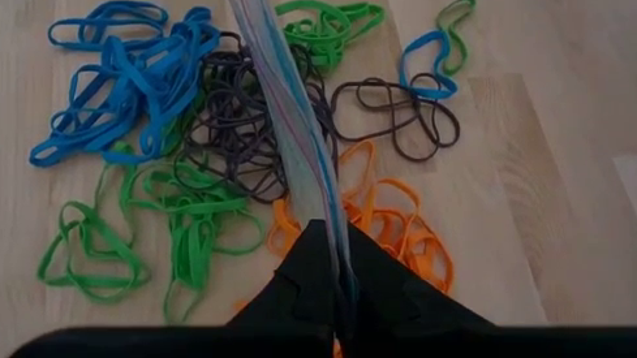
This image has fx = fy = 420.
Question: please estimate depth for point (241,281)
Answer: Estimated at 26.0cm.

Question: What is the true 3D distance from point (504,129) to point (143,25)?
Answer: Best guess: 27.8cm.

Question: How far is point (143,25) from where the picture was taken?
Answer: The camera is 31.0cm from point (143,25).

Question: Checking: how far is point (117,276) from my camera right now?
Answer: About 25.3cm.

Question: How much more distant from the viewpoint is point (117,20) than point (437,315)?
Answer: Approximately 23.9cm.

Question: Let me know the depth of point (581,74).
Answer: Estimated at 32.8cm.

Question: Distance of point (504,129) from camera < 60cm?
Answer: Yes.

